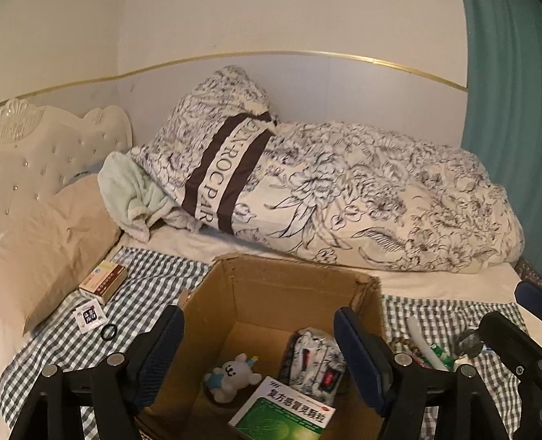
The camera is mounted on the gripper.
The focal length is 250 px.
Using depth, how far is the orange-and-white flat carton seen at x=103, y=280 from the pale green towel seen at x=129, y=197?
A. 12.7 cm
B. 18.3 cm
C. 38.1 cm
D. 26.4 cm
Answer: D
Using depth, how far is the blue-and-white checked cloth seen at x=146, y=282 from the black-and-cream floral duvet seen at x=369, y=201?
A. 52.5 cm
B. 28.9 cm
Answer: A
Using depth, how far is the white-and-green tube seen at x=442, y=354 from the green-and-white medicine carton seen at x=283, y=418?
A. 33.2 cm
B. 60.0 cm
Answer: A
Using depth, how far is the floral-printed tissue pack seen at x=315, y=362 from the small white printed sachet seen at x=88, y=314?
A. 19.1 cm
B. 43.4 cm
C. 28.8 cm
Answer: B
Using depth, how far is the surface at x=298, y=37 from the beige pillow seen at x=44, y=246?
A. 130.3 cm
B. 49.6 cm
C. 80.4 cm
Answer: A
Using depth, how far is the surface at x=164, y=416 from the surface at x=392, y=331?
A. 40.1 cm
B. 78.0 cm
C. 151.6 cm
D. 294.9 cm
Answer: A
